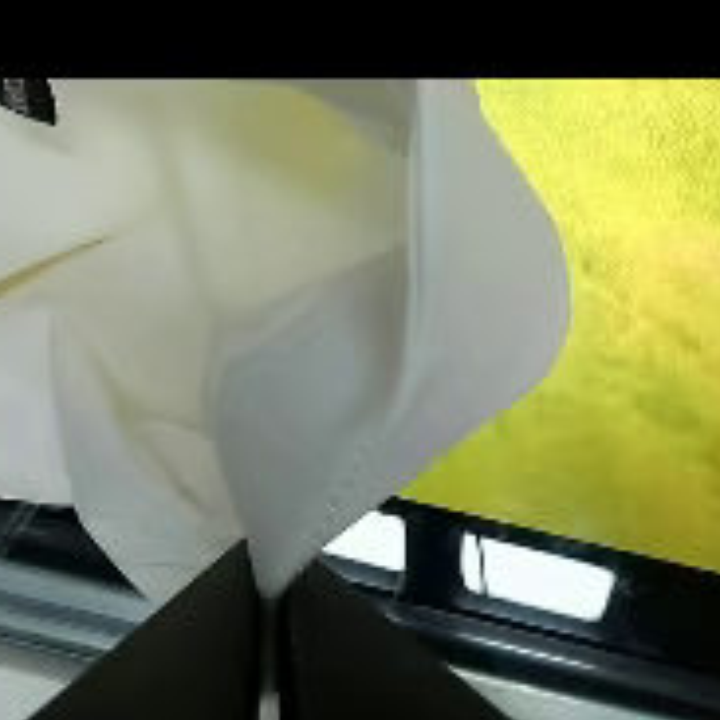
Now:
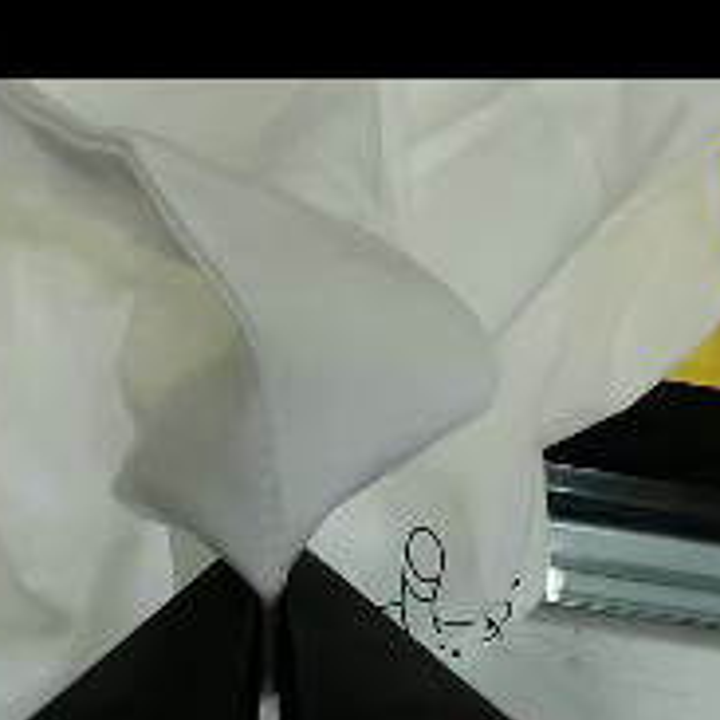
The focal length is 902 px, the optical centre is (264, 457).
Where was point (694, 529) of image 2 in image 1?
[600, 690]
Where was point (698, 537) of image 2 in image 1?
[605, 698]
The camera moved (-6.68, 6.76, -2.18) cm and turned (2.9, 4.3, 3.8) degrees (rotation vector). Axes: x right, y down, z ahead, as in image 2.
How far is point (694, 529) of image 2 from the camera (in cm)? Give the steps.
In image 1: (600, 690)
Lens distortion: small
With the camera's turn undone = (600, 690) rotated by (-2.9, -4.3, -3.8) degrees = (545, 712)
Shift in y = 712 - 529 = 183 px
Pixels from centre = 712 - 457 = 255 px
Depth = (focal length × move down - pixels from centre × move ahead) / shift = (902 × 6.76 - 255 × (-2.18)) / 183 = (6097.52 - (-555.9)) / 183 = 6653.42 / 183 = 36.4 cm
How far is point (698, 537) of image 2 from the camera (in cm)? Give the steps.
In image 1: (605, 698)
Lens distortion: small
With the camera's turn undone = (605, 698) rotated by (-2.9, -4.3, -3.8) degrees = (550, 720)
Shift in y = 720 - 537 = 183 px
Pixels from centre = 720 - 457 = 263 px
Depth = (focal length × move down - pixels from centre × move ahead) / shift = (902 × 6.76 - 263 × (-2.18)) / 183 = (6097.52 - (-573.34)) / 183 = 6670.86 / 183 = 36.5 cm
